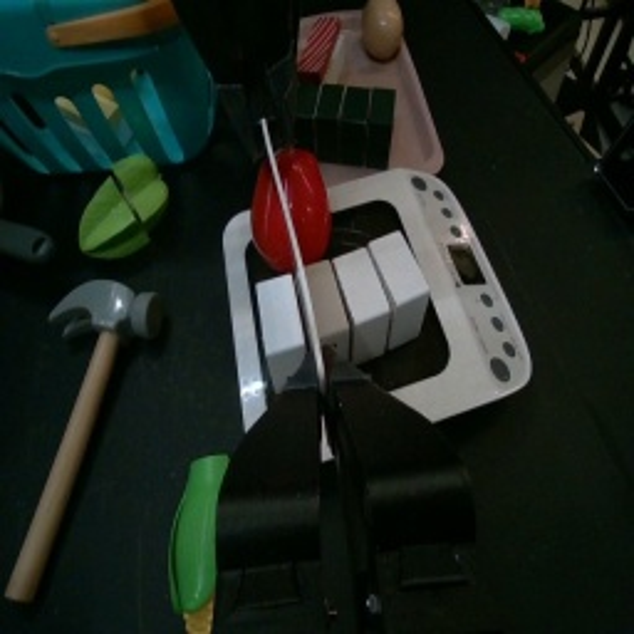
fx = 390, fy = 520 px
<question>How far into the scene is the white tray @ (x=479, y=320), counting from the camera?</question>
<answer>approx. 24.4 cm</answer>
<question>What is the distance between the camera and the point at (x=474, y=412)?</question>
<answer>approx. 24.7 cm</answer>
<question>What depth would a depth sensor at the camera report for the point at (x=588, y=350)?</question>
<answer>approx. 26.2 cm</answer>
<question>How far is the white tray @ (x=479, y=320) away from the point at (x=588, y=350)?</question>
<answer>approx. 8.5 cm</answer>
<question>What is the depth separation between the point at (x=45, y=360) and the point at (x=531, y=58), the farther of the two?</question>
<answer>approx. 57.2 cm</answer>
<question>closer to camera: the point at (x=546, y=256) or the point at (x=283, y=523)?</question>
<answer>the point at (x=283, y=523)</answer>
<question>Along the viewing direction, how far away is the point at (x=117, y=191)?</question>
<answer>approx. 29.4 cm</answer>
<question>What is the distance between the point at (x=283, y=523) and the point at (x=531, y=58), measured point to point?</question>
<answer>approx. 101.6 cm</answer>
